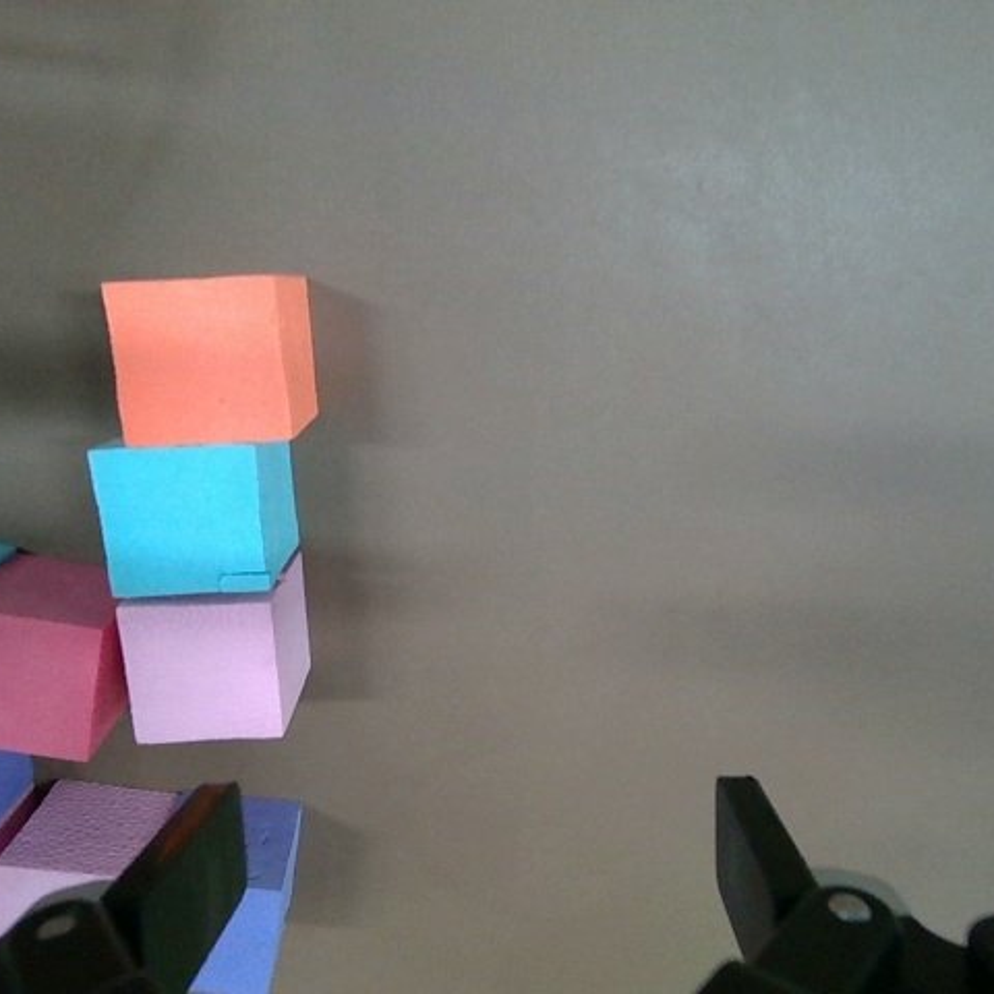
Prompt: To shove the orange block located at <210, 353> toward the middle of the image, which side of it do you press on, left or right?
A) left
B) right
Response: A

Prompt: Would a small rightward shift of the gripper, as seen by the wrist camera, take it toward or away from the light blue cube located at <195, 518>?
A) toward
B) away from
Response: B

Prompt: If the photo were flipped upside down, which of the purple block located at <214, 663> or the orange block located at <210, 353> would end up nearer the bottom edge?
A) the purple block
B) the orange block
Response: B

